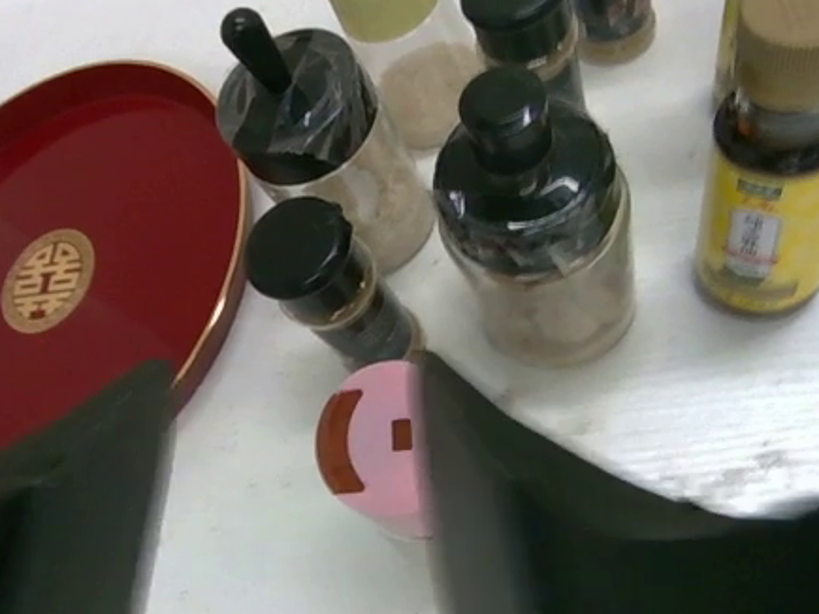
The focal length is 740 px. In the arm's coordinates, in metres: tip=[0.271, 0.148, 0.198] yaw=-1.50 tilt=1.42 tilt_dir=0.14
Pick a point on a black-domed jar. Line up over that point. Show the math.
Black-domed jar: pixel (531, 194)
Going straight down, the gripper lands at: (409, 468)
Gap right in the picture: about 0.047 m
Gap up in the picture: about 0.075 m
Picture right, in the arm's axes = (cos(yaw), sin(yaw)) = (cos(-1.50), sin(-1.50)) = (0.071, -0.997)
Picture up, in the arm's axes = (-sin(yaw), cos(yaw)) = (0.997, 0.071)
Move = gap right * picture right + gap up * picture up = 0.047 * (0.071, -0.997) + 0.075 * (0.997, 0.071) = (0.078, -0.042) m
Goal = tip + move = (0.271, 0.148) + (0.078, -0.042) = (0.349, 0.106) m
Length of the move = sqrt(0.078^2 + (-0.042)^2) = 0.089 m
Lined up to begin with (within 0.02 m)? 0.089 >= 0.02, so no
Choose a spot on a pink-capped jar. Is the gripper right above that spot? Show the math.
Pink-capped jar: pixel (369, 430)
Going straight down, the gripper lands at: (409, 468)
Gap right in the picture: about -0.011 m
Gap up in the picture: about 0.012 m
Picture right, in the arm's axes = (cos(yaw), sin(yaw)) = (cos(-1.50), sin(-1.50)) = (0.071, -0.997)
Picture up, in the arm's axes = (-sin(yaw), cos(yaw)) = (0.997, 0.071)
Move = gap right * picture right + gap up * picture up = -0.011 * (0.071, -0.997) + 0.012 * (0.997, 0.071) = (0.011, 0.012) m
Goal = tip + move = (0.271, 0.148) + (0.011, 0.012) = (0.282, 0.160) m
Length of the move = sqrt(0.011^2 + 0.012^2) = 0.016 m
Lined up (within 0.02 m)? 0.016 < 0.02, so yes
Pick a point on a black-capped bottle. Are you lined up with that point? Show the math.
Black-capped bottle: pixel (305, 258)
Going straight down, the gripper lands at: (409, 468)
Gap right in the picture: about -0.030 m
Gap up in the picture: about 0.075 m
Picture right, in the arm's axes = (cos(yaw), sin(yaw)) = (cos(-1.50), sin(-1.50)) = (0.071, -0.997)
Picture up, in the arm's axes = (-sin(yaw), cos(yaw)) = (0.997, 0.071)
Move = gap right * picture right + gap up * picture up = -0.030 * (0.071, -0.997) + 0.075 * (0.997, 0.071) = (0.073, 0.035) m
Goal = tip + move = (0.271, 0.148) + (0.073, 0.035) = (0.344, 0.183) m
Length of the move = sqrt(0.073^2 + 0.035^2) = 0.081 m
Lined up (within 0.02 m)? 0.081 >= 0.02, so no
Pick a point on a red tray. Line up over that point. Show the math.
Red tray: pixel (63, 251)
Going straight down, the gripper lands at: (409, 468)
Gap right in the picture: about -0.241 m
Gap up in the picture: about 0.190 m
Picture right, in the arm's axes = (cos(yaw), sin(yaw)) = (cos(-1.50), sin(-1.50)) = (0.071, -0.997)
Picture up, in the arm's axes = (-sin(yaw), cos(yaw)) = (0.997, 0.071)
Move = gap right * picture right + gap up * picture up = -0.241 * (0.071, -0.997) + 0.190 * (0.997, 0.071) = (0.172, 0.254) m
Goal = tip + move = (0.271, 0.148) + (0.172, 0.254) = (0.443, 0.402) m
Length of the move = sqrt(0.172^2 + 0.254^2) = 0.307 m
Lined up to begin with (within 0.02 m)? 0.307 >= 0.02, so no
